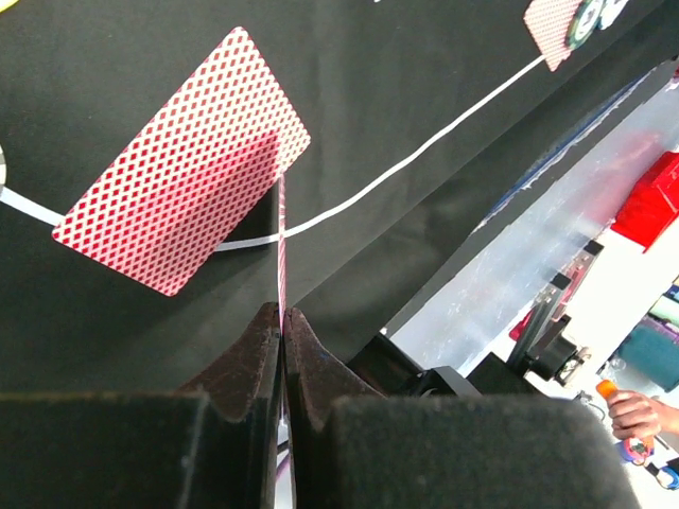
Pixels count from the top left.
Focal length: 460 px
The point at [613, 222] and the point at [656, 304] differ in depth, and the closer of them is the point at [613, 222].
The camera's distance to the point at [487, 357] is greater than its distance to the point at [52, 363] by 980 millimeters.
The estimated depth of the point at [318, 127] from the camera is 191 millimeters.
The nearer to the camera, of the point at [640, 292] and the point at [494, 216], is the point at [494, 216].
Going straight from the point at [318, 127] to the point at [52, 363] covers 138 millimeters.
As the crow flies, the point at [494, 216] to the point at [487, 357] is 796 millimeters.
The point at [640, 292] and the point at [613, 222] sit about 1909 millimeters from each other.
